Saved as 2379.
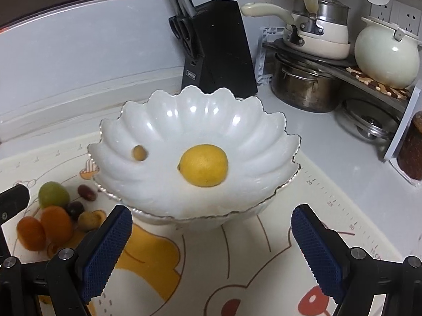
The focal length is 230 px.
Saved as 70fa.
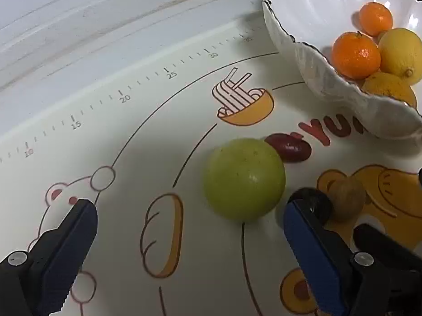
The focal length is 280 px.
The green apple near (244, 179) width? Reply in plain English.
The green apple near (244, 179) has a width of 1.8 in.
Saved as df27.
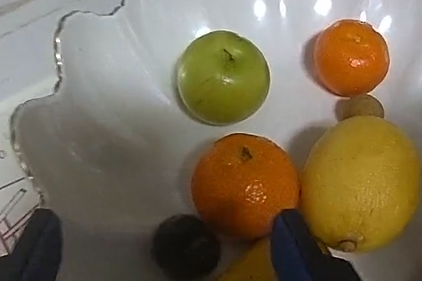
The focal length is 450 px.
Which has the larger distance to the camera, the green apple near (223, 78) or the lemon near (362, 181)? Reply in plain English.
Looking at the green apple near (223, 78) and the lemon near (362, 181), the one further back is the green apple.
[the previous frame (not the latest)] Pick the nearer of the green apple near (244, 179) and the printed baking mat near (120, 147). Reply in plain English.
Out of the green apple near (244, 179) and the printed baking mat near (120, 147), closest to the camera is the green apple.
